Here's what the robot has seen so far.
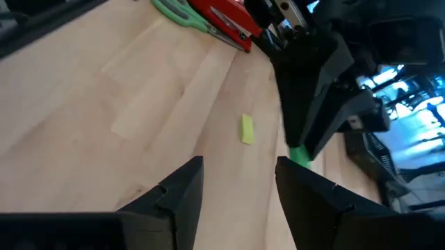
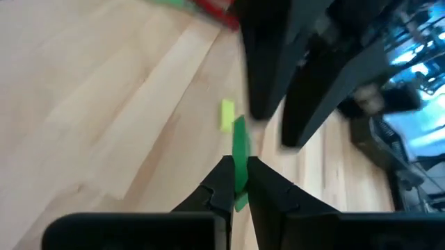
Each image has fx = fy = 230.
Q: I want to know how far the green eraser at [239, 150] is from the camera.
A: around 112 millimeters
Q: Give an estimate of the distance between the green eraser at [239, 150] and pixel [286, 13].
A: around 69 millimeters
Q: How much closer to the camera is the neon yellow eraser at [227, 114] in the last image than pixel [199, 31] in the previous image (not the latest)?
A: 79 millimeters
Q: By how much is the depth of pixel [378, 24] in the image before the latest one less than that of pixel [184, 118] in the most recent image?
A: 107 millimeters
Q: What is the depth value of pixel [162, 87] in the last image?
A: around 277 millimeters
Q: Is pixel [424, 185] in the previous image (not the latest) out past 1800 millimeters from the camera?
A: yes
